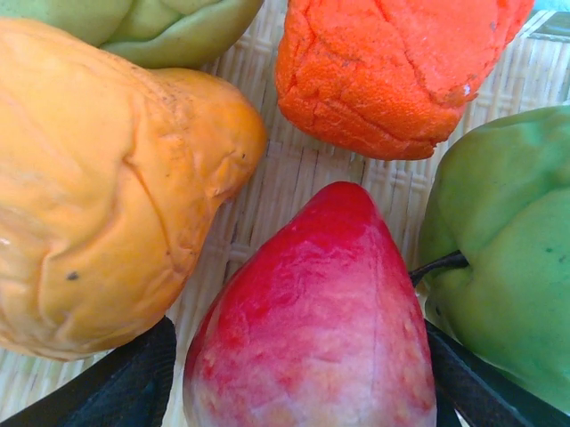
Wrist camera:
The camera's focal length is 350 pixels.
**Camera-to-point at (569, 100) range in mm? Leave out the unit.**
122

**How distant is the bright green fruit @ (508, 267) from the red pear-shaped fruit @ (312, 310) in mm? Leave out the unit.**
38

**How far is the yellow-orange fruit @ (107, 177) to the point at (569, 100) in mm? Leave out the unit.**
149

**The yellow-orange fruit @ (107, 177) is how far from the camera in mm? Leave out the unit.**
55

